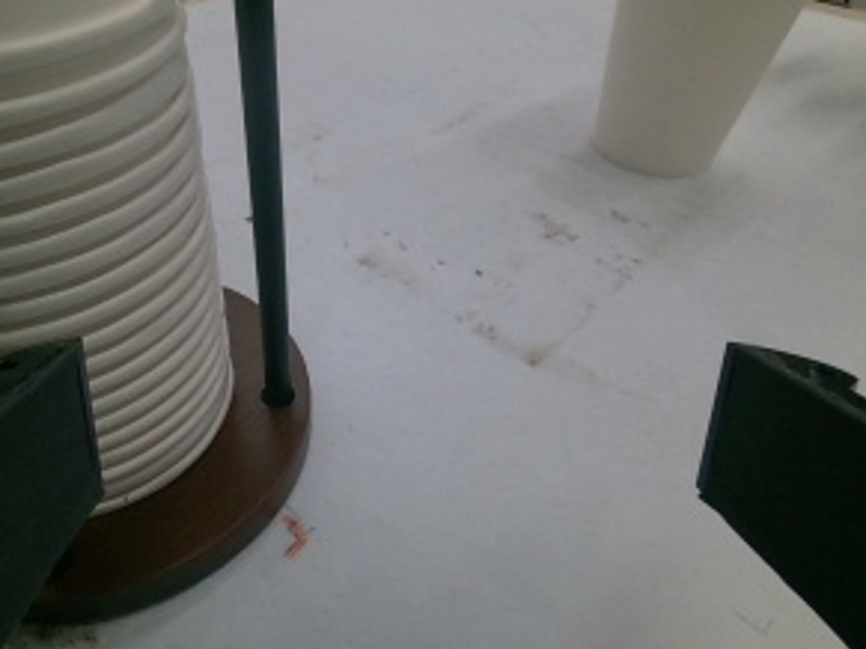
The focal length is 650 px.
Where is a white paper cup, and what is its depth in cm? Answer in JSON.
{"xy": [691, 46], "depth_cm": 24.5}
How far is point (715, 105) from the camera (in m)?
0.259
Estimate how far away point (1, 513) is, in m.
0.067
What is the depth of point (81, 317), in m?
0.108
